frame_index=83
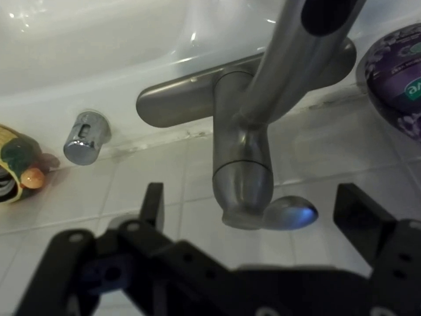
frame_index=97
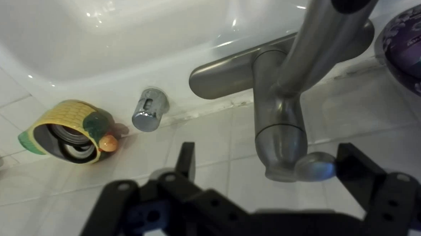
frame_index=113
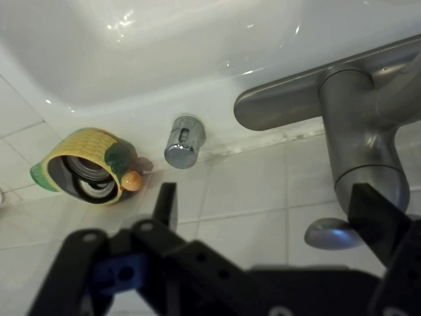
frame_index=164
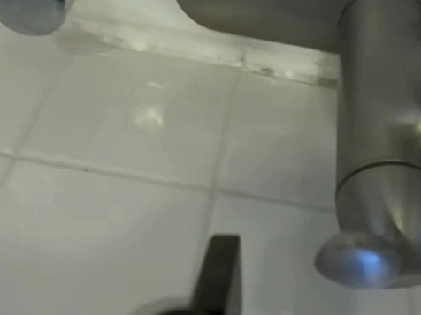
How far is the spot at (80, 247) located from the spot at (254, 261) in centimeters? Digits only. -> 8.7
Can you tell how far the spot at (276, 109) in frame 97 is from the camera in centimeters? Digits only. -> 25.6
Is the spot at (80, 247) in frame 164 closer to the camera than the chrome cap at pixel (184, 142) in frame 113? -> yep
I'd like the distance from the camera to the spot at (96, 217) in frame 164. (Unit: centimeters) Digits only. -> 34.3
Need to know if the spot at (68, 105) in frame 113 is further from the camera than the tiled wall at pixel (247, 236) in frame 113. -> yep
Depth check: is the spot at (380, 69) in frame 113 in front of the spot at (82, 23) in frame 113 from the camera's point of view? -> yep
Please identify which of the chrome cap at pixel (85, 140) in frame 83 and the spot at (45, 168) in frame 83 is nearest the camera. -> chrome cap at pixel (85, 140) in frame 83
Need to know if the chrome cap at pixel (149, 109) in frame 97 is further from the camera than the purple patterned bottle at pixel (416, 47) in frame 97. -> yep
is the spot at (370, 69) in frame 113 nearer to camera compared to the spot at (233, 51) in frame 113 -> yep
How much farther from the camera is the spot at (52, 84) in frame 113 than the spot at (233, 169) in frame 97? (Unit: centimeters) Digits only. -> 11.7
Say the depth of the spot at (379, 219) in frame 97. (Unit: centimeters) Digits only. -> 8.1
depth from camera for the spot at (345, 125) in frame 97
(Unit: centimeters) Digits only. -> 31.6
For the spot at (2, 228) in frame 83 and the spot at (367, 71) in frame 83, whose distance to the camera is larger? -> spot at (2, 228) in frame 83
